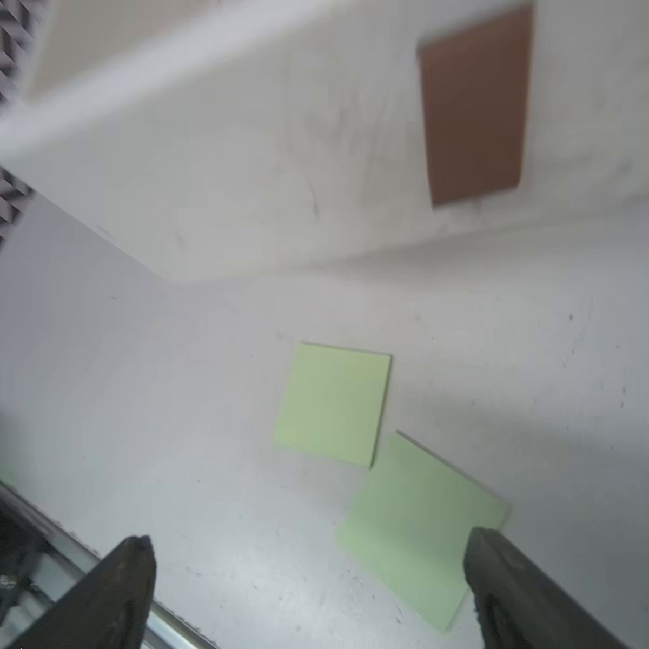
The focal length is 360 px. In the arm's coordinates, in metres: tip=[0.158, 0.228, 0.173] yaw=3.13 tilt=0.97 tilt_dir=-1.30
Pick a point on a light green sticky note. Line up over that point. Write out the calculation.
Light green sticky note: pixel (416, 512)
Where the gripper would land: (377, 533)
Offset right in the image ≈ 0.025 m
Offset up in the image ≈ 0.012 m
Image right, in the arm's axes = (cos(yaw), sin(yaw)) = (cos(3.13), sin(3.13)) = (-1.000, 0.012)
Image up, in the arm's axes = (-sin(yaw), cos(yaw)) = (-0.012, -1.000)
Move = offset right × image right + offset up × image up = 0.025 × (-1.000, 0.012) + 0.012 × (-0.012, -1.000) = (-0.025, -0.012) m
Target = tip + move = (0.158, 0.228) + (-0.025, -0.012) = (0.133, 0.216) m
Length of the move = √((-0.025)² + (-0.012)²) = 0.028 m
Lined up before the move (within 0.02 m)? 0.028 ≥ 0.02, so no
